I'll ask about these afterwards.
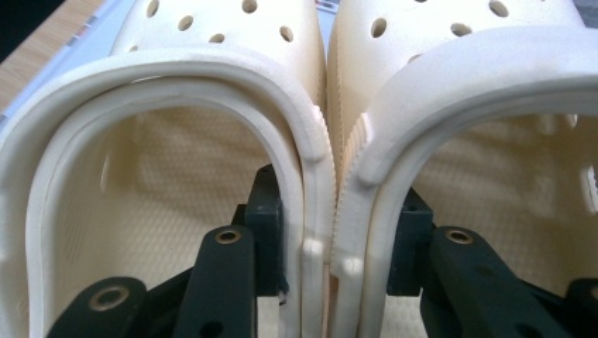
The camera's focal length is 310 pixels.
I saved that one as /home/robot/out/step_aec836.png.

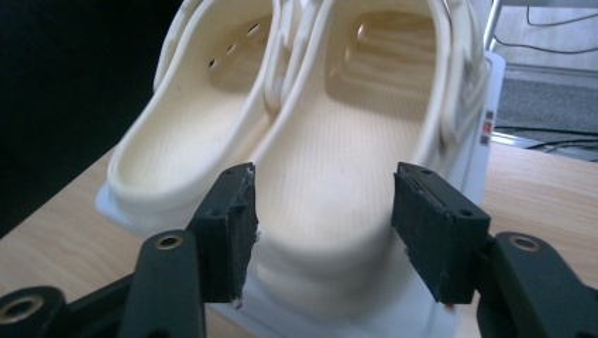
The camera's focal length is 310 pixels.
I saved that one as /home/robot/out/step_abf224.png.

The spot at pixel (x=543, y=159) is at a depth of 0.384 m.
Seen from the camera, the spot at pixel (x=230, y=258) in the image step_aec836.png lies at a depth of 0.065 m.
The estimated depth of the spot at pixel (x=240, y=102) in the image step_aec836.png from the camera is 0.074 m.
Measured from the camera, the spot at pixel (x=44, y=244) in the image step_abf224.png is 0.429 m away.
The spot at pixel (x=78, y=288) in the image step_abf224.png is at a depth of 0.373 m.
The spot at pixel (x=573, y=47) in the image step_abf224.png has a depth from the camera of 1.719 m.
